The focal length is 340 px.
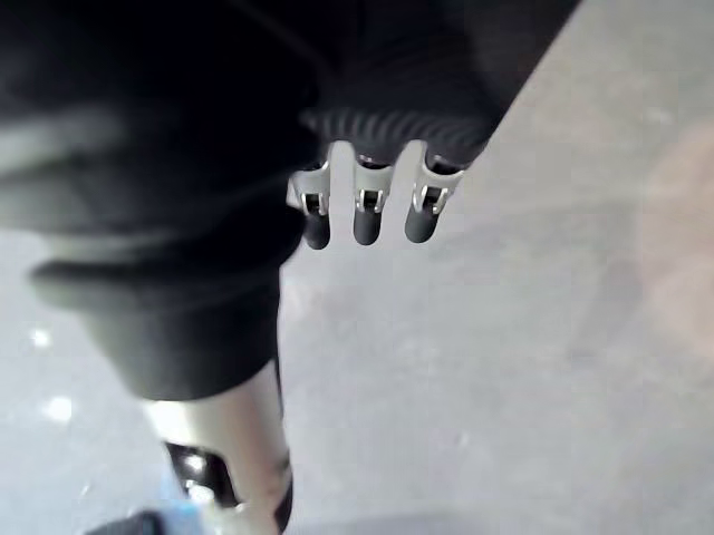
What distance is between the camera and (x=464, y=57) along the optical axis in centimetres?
6.7

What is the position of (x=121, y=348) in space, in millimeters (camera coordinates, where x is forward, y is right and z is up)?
(63, -43, -13)

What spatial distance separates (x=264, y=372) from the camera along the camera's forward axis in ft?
0.281

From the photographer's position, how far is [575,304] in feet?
1.238

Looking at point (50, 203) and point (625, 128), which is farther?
point (625, 128)

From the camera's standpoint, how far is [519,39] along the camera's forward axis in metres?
0.064

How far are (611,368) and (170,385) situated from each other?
0.443 meters

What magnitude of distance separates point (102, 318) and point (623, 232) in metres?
0.495

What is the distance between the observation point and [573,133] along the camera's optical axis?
1.329 feet

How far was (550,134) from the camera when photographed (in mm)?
408

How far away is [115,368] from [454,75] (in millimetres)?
93

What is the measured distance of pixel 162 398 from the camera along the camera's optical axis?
0.072 metres

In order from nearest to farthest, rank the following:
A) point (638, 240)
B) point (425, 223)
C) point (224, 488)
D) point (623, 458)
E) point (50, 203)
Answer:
point (50, 203), point (224, 488), point (425, 223), point (623, 458), point (638, 240)

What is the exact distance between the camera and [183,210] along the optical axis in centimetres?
5.1

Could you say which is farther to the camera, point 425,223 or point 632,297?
point 632,297

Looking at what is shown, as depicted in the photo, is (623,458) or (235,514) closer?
(235,514)

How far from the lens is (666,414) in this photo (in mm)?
351

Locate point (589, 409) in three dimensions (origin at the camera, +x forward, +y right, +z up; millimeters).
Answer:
(356, 258, -137)

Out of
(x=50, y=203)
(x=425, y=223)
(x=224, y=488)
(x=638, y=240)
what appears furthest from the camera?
(x=638, y=240)

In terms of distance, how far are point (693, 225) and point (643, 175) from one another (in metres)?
0.081

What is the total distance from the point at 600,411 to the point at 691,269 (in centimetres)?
19.9

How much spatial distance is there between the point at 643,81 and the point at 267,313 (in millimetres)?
564

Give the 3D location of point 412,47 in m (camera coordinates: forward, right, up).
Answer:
(0.062, 0.012, 0.044)
